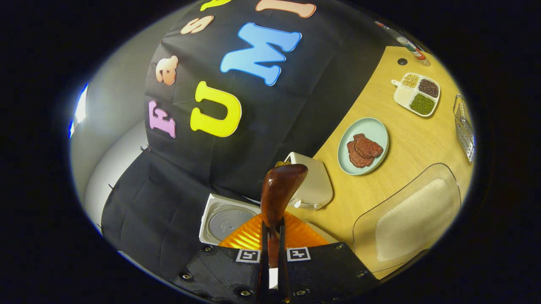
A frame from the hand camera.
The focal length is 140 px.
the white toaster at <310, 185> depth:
40.2cm
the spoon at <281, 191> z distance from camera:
9.1cm
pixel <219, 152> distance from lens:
82.2cm
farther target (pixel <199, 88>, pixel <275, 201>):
Pixel <199, 88>
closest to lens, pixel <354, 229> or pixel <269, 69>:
Pixel <354, 229>
